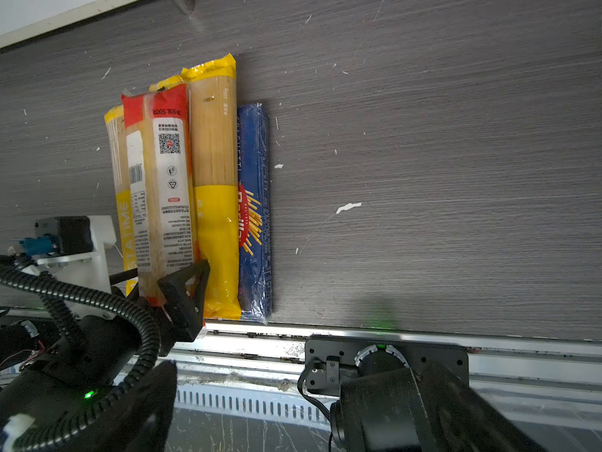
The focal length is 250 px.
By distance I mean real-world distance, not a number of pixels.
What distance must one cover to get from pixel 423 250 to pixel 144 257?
343 millimetres

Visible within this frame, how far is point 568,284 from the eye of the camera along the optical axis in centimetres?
28.0

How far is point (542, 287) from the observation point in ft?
0.938

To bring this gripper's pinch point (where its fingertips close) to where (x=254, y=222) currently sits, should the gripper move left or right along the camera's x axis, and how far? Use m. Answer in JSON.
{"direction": "left", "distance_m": 0.064}

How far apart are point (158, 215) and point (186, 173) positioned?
58 millimetres

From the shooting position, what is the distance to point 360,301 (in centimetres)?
33.5

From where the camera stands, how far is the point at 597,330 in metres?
0.274

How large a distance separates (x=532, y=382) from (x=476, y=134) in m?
0.280

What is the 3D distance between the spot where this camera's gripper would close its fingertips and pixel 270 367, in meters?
0.308

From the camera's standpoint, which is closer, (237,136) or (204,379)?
(237,136)

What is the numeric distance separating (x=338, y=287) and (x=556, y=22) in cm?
37.9

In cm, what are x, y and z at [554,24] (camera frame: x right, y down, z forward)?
(28.5, -21.0, 27.8)

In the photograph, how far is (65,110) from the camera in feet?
1.465

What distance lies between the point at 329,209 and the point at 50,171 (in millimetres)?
498

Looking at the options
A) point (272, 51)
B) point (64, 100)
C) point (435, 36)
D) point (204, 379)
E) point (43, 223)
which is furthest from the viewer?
point (64, 100)

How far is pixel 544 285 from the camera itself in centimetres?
28.6

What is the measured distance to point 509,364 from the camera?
0.295m

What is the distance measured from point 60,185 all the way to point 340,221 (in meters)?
0.492

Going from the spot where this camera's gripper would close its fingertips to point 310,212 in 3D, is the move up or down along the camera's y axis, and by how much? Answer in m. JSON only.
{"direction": "up", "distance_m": 0.069}

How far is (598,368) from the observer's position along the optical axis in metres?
0.274

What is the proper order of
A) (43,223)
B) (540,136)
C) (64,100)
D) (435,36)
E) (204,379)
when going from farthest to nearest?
(64,100)
(204,379)
(435,36)
(540,136)
(43,223)

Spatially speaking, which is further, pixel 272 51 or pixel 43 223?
pixel 272 51

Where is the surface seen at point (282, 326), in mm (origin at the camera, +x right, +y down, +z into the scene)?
(-27, 135, 363)

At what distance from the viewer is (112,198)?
42.5 centimetres

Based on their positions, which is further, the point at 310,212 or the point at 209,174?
the point at 310,212

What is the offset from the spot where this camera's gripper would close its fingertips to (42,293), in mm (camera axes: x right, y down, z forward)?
(-206, -2, 108)

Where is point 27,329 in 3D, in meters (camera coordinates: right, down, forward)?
(-0.472, 0.167, 0.445)
